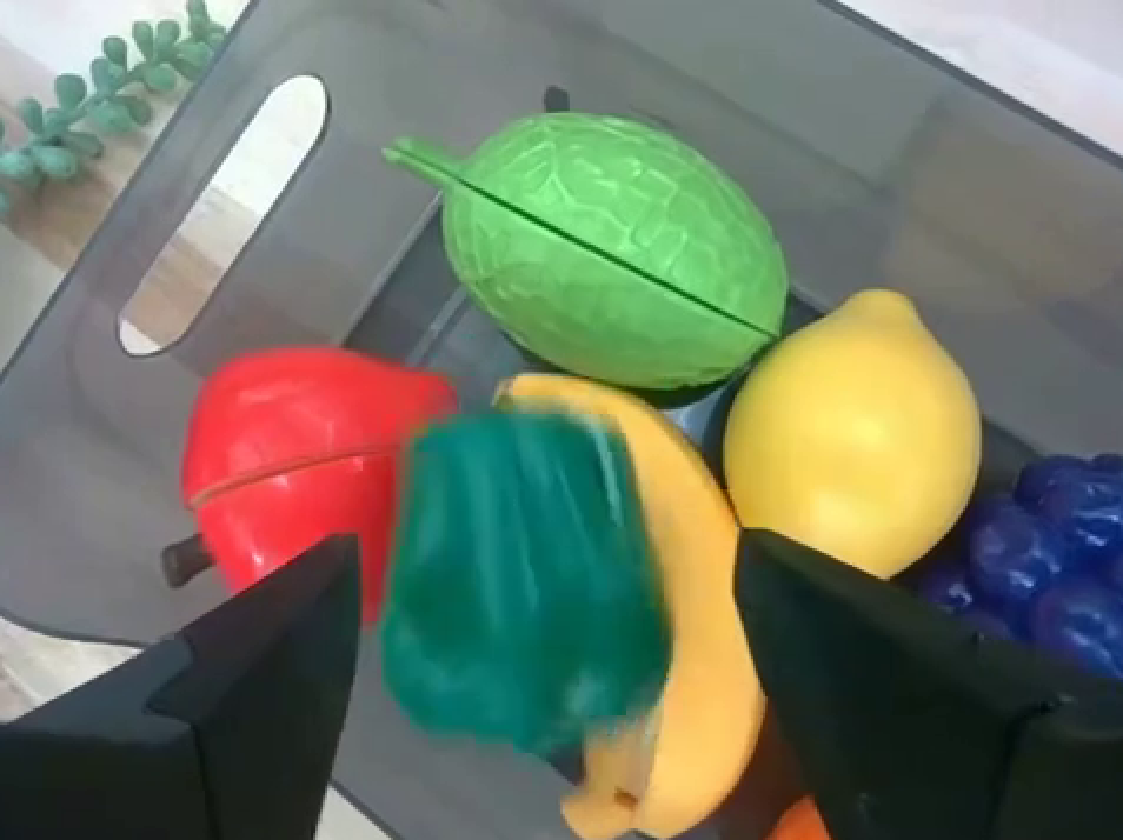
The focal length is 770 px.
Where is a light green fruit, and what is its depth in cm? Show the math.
Location: (608, 238)
Edges: (499, 135), (733, 370)
Size in pixels = √((733 − 499)² + (370 − 135)²) = 332 px
True size ≈ 6.1 cm
Distance from the camera = focal length × true size ÷ size in pixels = 770 × 6.1 ÷ 332 = 14.1 cm
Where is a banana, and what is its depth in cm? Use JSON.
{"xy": [667, 765], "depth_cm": 13.9}
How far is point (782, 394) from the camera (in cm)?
13.7
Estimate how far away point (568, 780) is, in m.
0.18
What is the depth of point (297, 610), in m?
0.08
